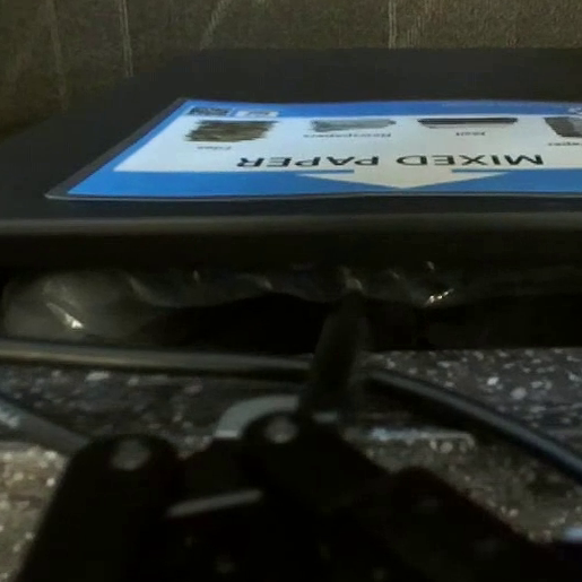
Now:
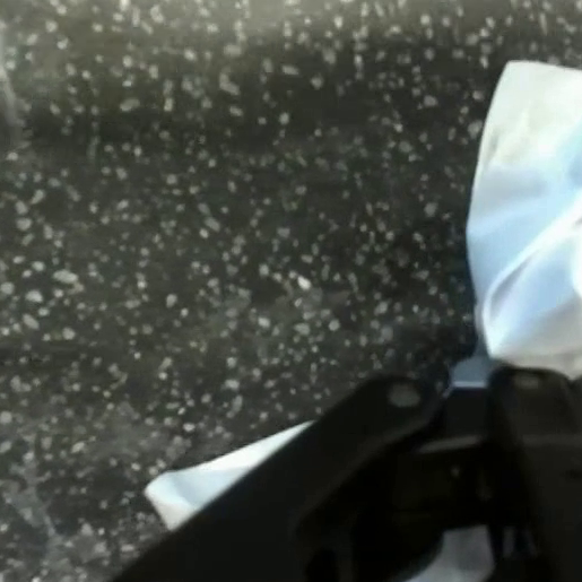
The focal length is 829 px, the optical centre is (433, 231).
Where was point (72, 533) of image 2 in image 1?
out of view
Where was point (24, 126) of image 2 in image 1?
out of view
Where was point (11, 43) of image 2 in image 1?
out of view
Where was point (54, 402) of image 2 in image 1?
out of view
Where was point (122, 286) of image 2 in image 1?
out of view
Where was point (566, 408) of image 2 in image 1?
on the gripper
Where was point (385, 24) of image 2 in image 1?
out of view
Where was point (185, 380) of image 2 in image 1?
out of view
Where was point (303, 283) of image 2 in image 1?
out of view
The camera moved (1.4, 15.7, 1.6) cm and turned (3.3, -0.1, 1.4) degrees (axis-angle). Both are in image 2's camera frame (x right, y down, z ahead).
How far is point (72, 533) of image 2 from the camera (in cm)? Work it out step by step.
In image 1: out of view, so can't triangulate
Estimated depth ≈ 17.9 cm
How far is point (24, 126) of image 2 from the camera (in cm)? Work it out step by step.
In image 1: out of view, so can't triangulate
Estimated depth ≈ 15.6 cm
